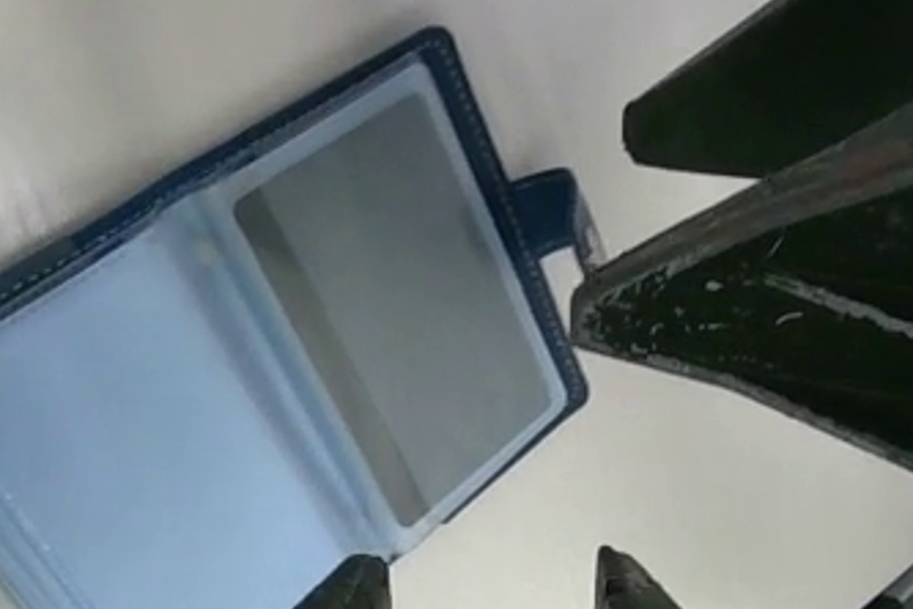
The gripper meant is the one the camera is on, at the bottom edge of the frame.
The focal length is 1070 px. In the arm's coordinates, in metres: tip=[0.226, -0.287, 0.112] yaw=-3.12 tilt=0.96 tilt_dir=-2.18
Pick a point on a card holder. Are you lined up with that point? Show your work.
Card holder: at (245, 385)
Where the gripper would land if it went straight down: (206, 490)
Offset right in the picture ~ 0.009 m
Offset up in the picture ~ 0.022 m
Picture right, in the arm's axes = (cos(yaw), sin(yaw)) = (cos(-3.12), sin(-3.12)) = (-1.000, -0.022)
Picture up, in the arm's axes = (-sin(yaw), cos(yaw)) = (0.022, -1.000)
Move = offset right * picture right + offset up * picture up = 0.009 * (-1.000, -0.022) + 0.022 * (0.022, -1.000) = (-0.009, -0.022) m
Goal = tip + move = (0.226, -0.287) + (-0.009, -0.022) = (0.217, -0.309) m
Length of the move = sqrt((-0.009)**2 + (-0.022)**2) = 0.024 m
Lined up (within 0.02 m)? 0.024 >= 0.02, so no
